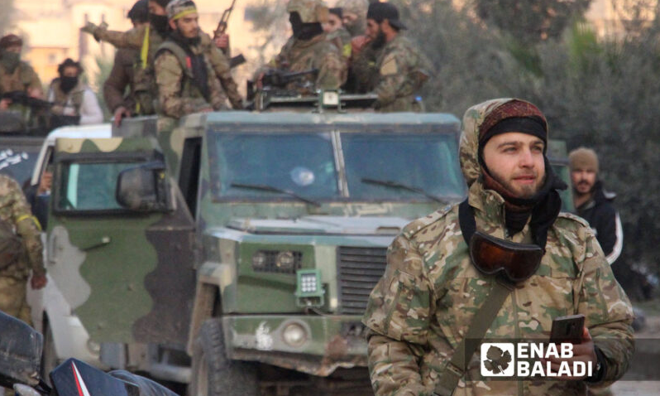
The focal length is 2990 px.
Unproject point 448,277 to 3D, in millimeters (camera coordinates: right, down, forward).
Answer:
(298, 199, 7523)

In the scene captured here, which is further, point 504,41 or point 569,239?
point 504,41

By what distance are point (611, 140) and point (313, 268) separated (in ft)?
65.8

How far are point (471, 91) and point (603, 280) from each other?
38182mm

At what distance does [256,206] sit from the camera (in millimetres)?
17465

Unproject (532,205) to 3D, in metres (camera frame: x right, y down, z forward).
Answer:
(0.50, 0.02, 7.46)

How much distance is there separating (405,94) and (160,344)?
2905 millimetres

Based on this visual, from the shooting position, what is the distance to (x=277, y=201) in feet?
57.4

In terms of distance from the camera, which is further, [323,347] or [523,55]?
[523,55]

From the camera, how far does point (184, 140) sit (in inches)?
730

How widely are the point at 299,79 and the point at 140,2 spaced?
537cm

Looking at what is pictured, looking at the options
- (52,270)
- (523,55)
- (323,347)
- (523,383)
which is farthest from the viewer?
(523,55)

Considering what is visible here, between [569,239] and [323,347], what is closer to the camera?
[569,239]

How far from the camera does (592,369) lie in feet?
23.5

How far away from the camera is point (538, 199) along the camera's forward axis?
24.3 ft

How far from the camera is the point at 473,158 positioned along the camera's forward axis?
764cm

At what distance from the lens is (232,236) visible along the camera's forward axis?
16.3 meters

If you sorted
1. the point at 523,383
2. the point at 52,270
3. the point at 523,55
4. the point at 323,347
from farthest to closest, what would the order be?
the point at 523,55 → the point at 52,270 → the point at 323,347 → the point at 523,383

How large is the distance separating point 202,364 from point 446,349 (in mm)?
9007

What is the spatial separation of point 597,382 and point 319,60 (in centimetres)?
1295

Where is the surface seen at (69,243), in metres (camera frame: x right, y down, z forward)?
(-1.57, 0.28, 17.97)

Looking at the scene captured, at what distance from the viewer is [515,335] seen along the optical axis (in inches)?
292

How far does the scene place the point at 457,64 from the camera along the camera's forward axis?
4929 cm
